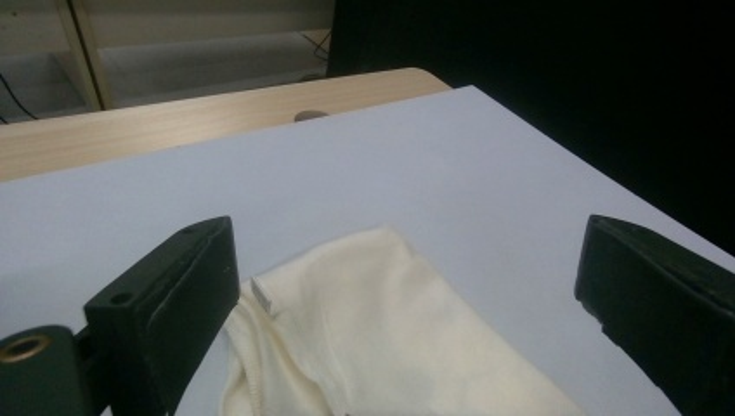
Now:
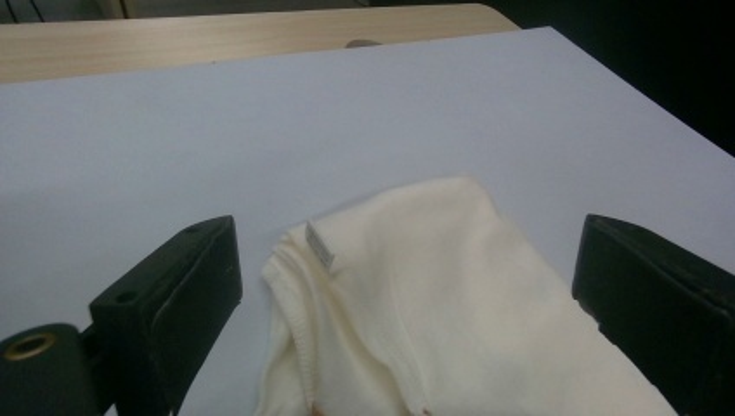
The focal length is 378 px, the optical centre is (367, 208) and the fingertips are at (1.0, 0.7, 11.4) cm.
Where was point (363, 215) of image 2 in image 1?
[298, 267]
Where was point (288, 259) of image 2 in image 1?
[240, 307]
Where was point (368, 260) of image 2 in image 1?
[302, 303]
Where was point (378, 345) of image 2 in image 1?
[310, 368]
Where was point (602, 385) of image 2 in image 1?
[496, 387]
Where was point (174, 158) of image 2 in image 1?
[144, 233]
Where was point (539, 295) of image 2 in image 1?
[447, 318]
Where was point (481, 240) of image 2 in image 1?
[397, 277]
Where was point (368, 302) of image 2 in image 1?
[302, 335]
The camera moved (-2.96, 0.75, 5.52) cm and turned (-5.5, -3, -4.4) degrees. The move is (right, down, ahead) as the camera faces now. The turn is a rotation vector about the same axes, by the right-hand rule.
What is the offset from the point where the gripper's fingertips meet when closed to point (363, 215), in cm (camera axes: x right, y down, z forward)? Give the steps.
In image 1: (298, 267)
Lens distortion: small
With the camera's turn undone = (298, 267) rotated by (5.5, 3, 4.4) degrees = (316, 225)
Disparity in x = 316 - 363 = -47 px
Pixels from centre = 316 - 367 = -51 px
Depth = (focal length * move right - pixels from centre * move ahead) / disparity = (378 * (-2.96) - (-51) * 5.52) / (-47) = (-1118.88 - (-281.52)) / (-47) = -837.36 / (-47) = 17.8 cm
Right of the camera = (x - centre x) * depth / focal length = (363 - 367) * 17.8 / 378 = -0.2 cm
Down from the camera = (y - centre y) * depth / focal length = (215 - 208) * 17.8 / 378 = 0.3 cm
From the fingertips = (right, down, depth) - fingertips = (-0.2, 0.3, 17.8) - (1.0, 0.7, 11.4) = (-1.2, -0.4, 6.4) cm
Would the fingertips close on that exact spot? no
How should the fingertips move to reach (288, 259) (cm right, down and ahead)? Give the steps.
In image 1: (240, 307)
Lens distortion: small
With the camera's turn undone = (240, 307) rotated by (5.5, 3, 4.4) degrees = (258, 259)
Disparity in x = 258 - 288 = -30 px
Pixels from centre = 258 - 367 = -109 px
Depth = (focal length * move right - pixels from centre * move ahead) / disparity = (378 * (-2.96) - (-109) * 5.52) / (-30) = (-1118.88 - (-601.68)) / (-30) = -517.2 / (-30) = 17.2 cm
Right of the camera = (x - centre x) * depth / focal length = (288 - 367) * 17.2 / 378 = -3.6 cm
Down from the camera = (y - centre y) * depth / focal length = (259 - 208) * 17.2 / 378 = 2.3 cm
From the fingertips = (right, down, depth) - fingertips = (-3.6, 2.3, 17.2) - (1.0, 0.7, 11.4) = (-4.6, 1.6, 5.8) cm
Would the fingertips close on that exact spot? no
